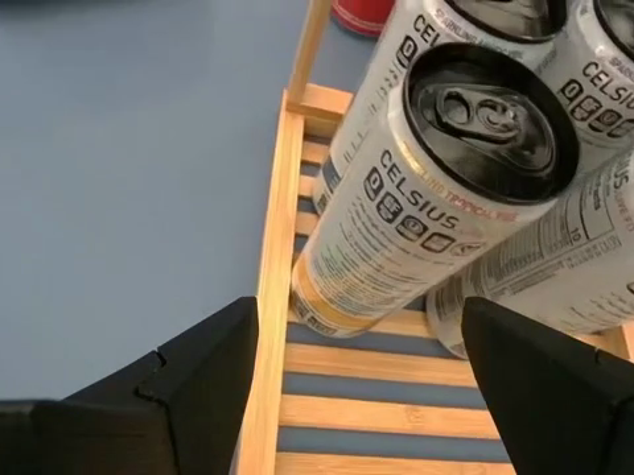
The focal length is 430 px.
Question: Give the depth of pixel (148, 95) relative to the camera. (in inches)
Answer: Depth: 10.8 inches.

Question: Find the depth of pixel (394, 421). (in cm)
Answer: 21.8 centimetres, roughly.

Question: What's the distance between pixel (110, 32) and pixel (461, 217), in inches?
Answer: approx 11.2 inches

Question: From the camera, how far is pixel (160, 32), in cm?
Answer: The depth is 29.5 centimetres.

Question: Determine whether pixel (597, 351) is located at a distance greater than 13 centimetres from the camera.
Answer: no

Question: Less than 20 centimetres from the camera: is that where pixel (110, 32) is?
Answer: no

